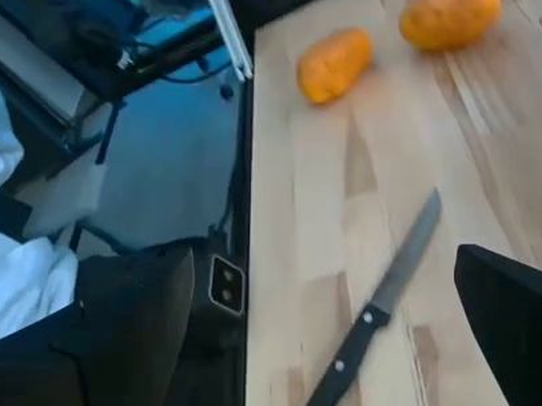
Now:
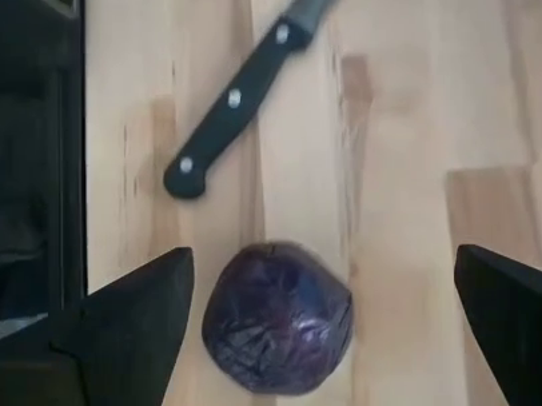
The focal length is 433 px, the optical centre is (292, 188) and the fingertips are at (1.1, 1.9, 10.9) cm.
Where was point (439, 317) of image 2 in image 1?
out of view
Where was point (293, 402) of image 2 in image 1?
out of view
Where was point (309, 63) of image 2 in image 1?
[391, 334]
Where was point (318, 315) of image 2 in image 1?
out of view
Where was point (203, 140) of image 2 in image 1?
[320, 399]
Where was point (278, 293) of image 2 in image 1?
out of view
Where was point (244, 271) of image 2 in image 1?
out of view
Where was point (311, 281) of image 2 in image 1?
out of view
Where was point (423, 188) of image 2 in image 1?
out of view
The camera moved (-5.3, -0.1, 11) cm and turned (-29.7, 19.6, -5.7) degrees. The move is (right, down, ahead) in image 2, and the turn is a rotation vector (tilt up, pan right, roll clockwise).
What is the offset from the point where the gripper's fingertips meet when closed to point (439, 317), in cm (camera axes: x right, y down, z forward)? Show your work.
Same point in image 1: out of view, so can't triangulate
Estimated depth ≈ 20.2 cm
Right of the camera = (x - centre x) × depth / focal length = (439 - 292) × 20.2 / 433 = 6.9 cm
Down from the camera = (y - centre y) × depth / focal length = (317 - 188) × 20.2 / 433 = 6.0 cm
From the fingertips = (right, down, depth) - fingertips = (6.9, 6.0, 20.2) - (1.1, 1.9, 10.9) = (5.8, 4.1, 9.3) cm
Between the fingers? no
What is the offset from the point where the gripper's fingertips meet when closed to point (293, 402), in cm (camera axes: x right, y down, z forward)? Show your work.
Same point in image 1: out of view, so can't triangulate
Estimated depth ≈ 20.7 cm
Right of the camera = (x - centre x) × depth / focal length = (293 - 292) × 20.7 / 433 = 0.0 cm
Down from the camera = (y - centre y) × depth / focal length = (402 - 188) × 20.7 / 433 = 10.2 cm
From the fingertips = (right, down, depth) - fingertips = (0.0, 10.2, 20.7) - (1.1, 1.9, 10.9) = (-1.1, 8.3, 9.8) cm
Between the fingers? no
